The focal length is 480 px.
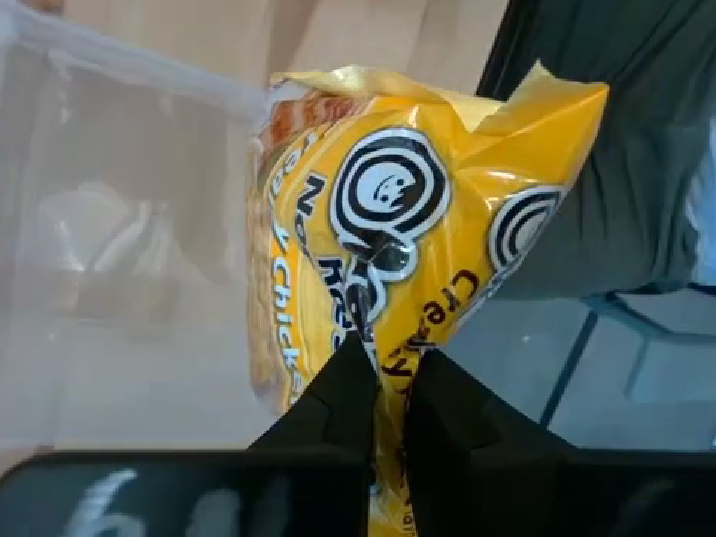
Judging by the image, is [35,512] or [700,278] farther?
[700,278]

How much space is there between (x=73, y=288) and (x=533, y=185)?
22.2 centimetres

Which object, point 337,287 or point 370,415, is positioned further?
point 337,287

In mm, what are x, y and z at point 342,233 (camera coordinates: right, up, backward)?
(-3, 7, -93)

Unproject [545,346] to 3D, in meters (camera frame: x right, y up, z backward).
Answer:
(0.626, -0.262, -1.633)

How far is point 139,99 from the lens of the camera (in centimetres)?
21.5

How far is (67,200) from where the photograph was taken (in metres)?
0.215

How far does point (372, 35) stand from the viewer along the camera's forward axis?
25.6 cm

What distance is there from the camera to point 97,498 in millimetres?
35

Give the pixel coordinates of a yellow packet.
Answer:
[415, 194]

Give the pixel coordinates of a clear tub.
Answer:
[58, 255]

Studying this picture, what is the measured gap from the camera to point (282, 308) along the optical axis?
11.7 cm

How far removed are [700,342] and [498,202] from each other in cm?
75.9

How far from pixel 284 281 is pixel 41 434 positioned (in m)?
0.211

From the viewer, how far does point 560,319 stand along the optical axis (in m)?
1.621

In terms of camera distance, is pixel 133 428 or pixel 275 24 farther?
pixel 133 428

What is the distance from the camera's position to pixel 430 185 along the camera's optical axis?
0.084m

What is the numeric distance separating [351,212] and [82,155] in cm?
17.6

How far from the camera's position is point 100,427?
0.255m
